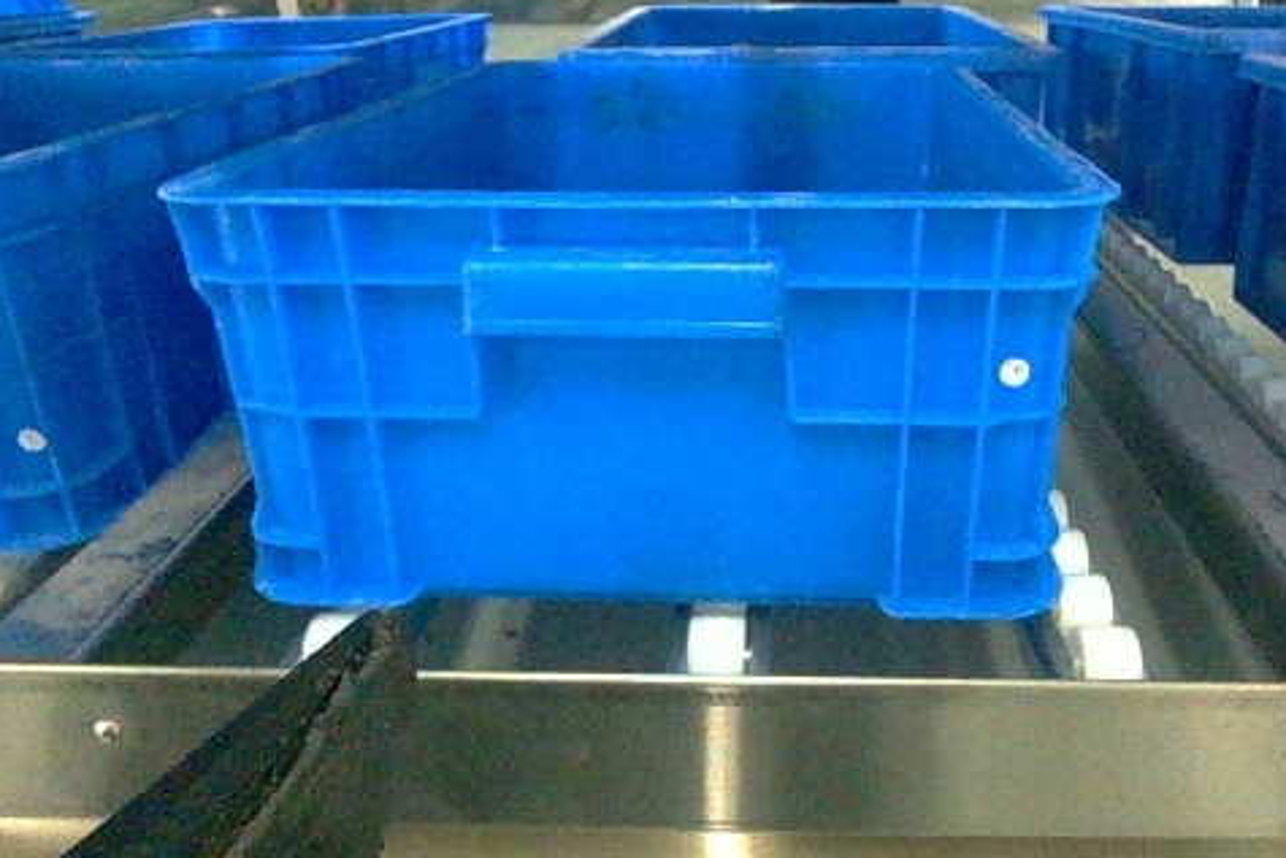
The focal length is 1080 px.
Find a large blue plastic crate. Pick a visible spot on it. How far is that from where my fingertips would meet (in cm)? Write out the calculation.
Where the fingertips would meet: pixel (847, 650), depth ≈ 10.1 cm
Large blue plastic crate: pixel (583, 328), depth ≈ 34.6 cm
Ahead = object depth - fingertip depth = 34.6 - 10.1 = 24.5 cm
Right of the fingertips ≈ -6.3 cm
Down from the fingertips ≈ -4.8 cm
Straight-line distance = √(ahead² + right² + down²) = √(24.5² + (-6.3)² + (-4.8)²) = 25.7 cm
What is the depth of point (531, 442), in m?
0.384
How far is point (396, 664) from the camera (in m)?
0.094
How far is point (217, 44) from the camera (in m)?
1.045
